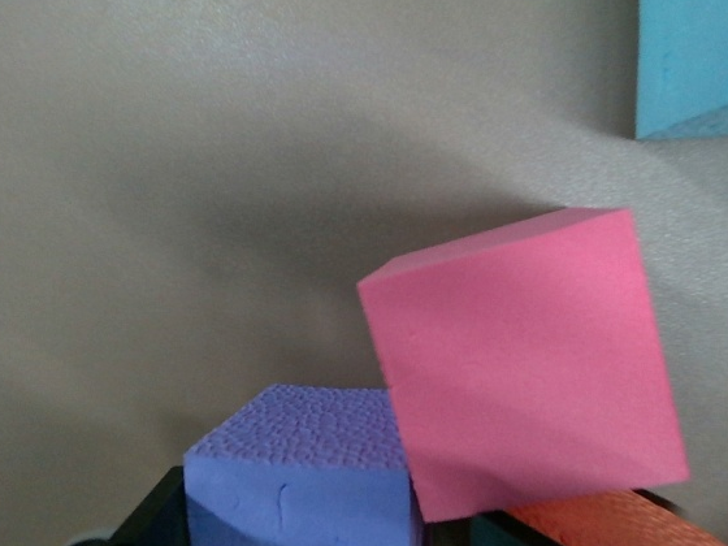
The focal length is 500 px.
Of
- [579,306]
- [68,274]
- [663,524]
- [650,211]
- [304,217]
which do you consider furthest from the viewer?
[68,274]

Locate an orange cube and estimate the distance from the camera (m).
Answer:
(612,534), 0.122 m

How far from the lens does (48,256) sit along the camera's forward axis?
197 millimetres

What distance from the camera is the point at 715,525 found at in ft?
0.503

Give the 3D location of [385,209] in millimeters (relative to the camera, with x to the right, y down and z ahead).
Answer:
(7, -21, 167)

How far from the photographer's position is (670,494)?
15.6 cm

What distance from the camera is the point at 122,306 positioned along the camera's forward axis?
0.192 m

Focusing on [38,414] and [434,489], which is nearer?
[434,489]

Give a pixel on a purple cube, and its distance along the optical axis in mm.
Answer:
[306, 495], 121 mm

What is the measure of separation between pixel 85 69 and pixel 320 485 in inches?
6.56

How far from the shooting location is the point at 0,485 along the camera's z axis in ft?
0.702

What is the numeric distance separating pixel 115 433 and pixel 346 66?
0.163 metres

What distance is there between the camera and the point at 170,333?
18.9 centimetres

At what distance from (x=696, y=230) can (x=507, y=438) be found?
96mm

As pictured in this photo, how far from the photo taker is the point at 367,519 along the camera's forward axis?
11.8cm

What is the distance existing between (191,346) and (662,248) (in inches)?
6.41

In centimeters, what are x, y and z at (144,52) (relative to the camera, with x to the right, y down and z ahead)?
(-7.6, -7.7, 18.0)

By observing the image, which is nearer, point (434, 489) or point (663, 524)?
point (434, 489)

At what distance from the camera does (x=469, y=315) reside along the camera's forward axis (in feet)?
0.327
